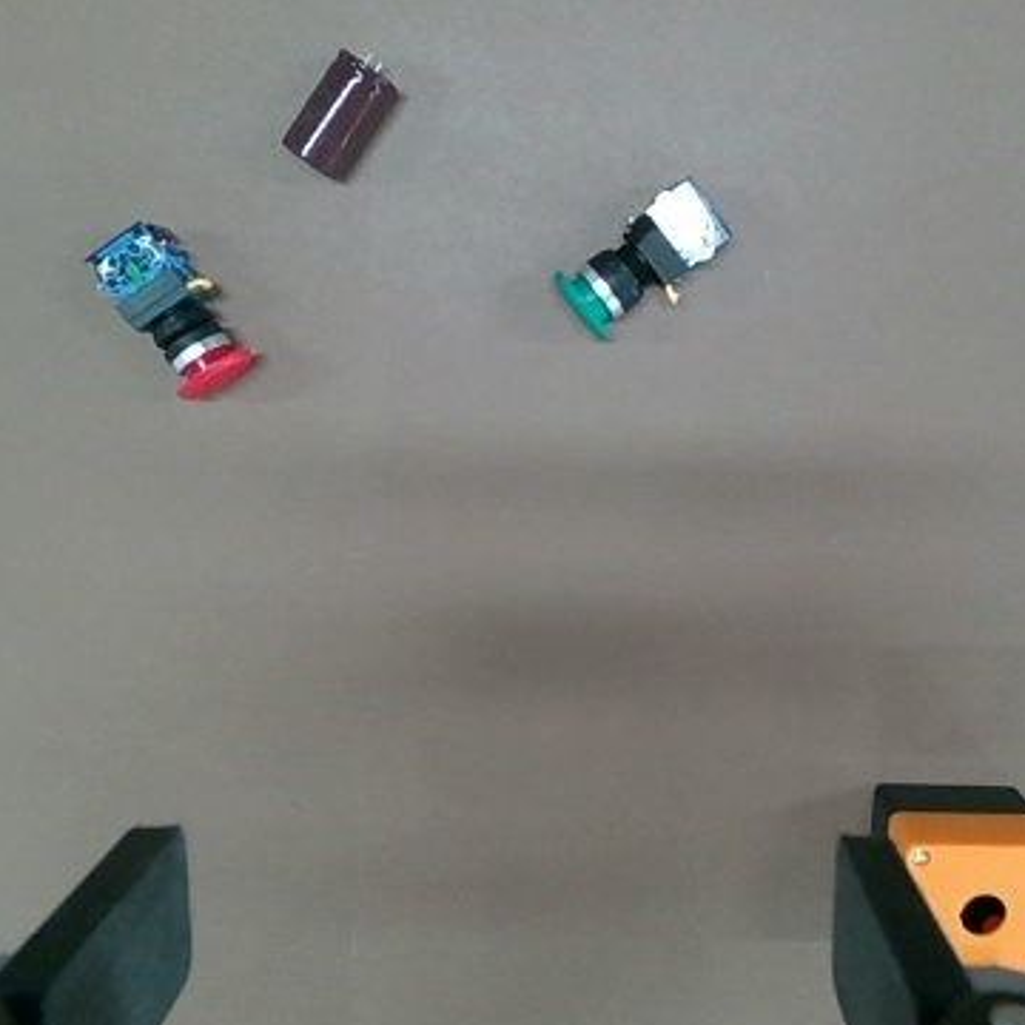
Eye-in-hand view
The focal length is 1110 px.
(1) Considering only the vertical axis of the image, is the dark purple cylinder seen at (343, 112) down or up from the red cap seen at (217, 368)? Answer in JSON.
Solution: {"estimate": "up"}
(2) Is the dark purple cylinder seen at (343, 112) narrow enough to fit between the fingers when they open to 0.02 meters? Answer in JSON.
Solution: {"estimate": false}
